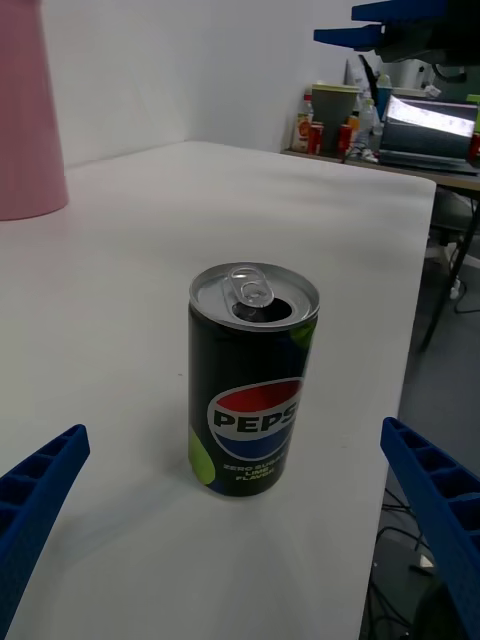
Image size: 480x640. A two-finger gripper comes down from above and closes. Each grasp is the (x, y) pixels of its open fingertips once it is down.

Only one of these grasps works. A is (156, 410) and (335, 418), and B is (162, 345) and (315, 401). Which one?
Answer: B

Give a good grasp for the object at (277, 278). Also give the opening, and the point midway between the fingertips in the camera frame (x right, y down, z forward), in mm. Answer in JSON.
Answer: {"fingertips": [[166, 339], [334, 356]], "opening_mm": 73, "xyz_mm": [5, 11, 171]}

